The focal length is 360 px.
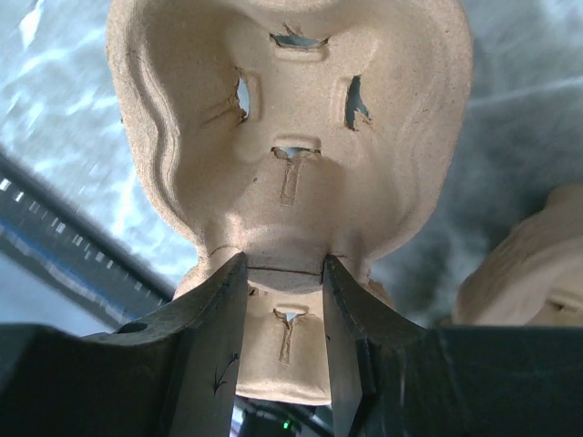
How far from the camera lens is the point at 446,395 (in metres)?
0.033

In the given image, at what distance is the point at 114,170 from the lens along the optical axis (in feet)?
0.768

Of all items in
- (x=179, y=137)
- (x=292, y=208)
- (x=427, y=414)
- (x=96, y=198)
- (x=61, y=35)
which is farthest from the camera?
(x=96, y=198)

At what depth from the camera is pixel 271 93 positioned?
0.146 metres

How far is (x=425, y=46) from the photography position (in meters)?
0.097

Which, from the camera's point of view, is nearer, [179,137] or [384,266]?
[179,137]

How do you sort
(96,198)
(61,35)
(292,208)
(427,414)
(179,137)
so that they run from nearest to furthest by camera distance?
(427,414) → (179,137) → (292,208) → (61,35) → (96,198)

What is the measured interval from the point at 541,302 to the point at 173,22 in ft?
0.507

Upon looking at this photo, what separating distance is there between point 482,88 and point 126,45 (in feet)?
0.417

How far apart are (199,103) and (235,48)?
2.6cm

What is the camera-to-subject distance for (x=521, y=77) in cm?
13.3

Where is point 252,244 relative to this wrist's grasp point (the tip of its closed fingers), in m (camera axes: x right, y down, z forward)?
(-0.012, -0.008, -0.010)

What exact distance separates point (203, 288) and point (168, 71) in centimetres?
6.8

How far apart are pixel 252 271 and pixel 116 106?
131mm

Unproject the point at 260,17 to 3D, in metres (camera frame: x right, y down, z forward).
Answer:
(-0.012, -0.062, 0.111)

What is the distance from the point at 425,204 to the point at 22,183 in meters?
0.304

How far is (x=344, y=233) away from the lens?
140 millimetres

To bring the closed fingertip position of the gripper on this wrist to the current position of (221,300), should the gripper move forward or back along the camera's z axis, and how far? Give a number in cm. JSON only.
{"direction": "back", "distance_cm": 5.4}

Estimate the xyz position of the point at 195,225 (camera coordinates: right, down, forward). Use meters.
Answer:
(-0.040, 0.003, 0.138)

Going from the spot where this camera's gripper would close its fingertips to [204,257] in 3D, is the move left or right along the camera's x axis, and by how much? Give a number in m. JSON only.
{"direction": "left", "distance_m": 0.033}

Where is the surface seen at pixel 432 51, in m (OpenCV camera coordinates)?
(0.036, -0.044, 0.095)

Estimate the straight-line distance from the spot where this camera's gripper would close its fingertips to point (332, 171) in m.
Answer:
0.043

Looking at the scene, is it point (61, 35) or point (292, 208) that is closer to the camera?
point (292, 208)

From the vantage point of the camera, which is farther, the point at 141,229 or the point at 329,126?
the point at 141,229

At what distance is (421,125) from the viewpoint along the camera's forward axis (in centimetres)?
10.6

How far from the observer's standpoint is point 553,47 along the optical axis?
12.5 cm

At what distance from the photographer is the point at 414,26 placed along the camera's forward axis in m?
0.097
